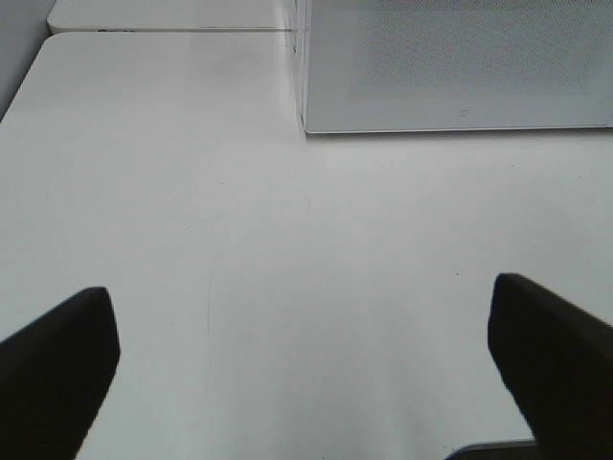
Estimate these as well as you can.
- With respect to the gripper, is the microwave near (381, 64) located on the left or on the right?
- Right!
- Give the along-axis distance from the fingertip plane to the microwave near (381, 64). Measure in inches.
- Something like 15.2 in.
